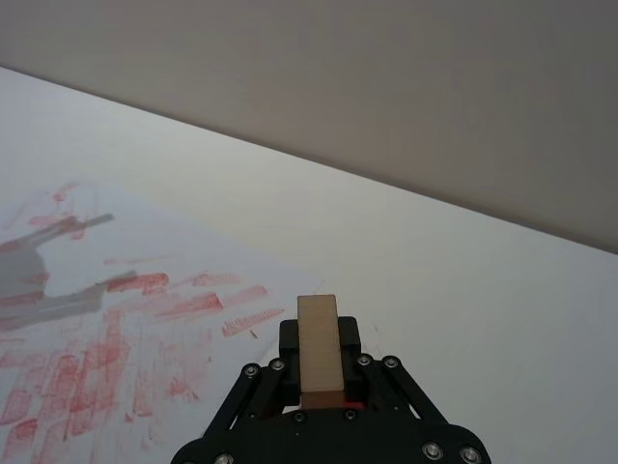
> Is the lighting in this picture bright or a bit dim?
A bit dim
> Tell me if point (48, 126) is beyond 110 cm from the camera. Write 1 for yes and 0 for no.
0
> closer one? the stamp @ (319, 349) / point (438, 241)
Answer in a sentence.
In the depth comparison of the stamp @ (319, 349) and point (438, 241), the closer one is the stamp @ (319, 349).
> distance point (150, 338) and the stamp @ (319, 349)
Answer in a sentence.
The estimated distance from the stamp @ (319, 349) to point (150, 338) is 13.4 cm.
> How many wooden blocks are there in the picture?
One
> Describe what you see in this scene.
A black gripper holds a light wooden block over a white surface. Red smears and streaks cover the left side of the surface, and a grey shadow falls across some of them. A plain greyish wall fills the top of the view.
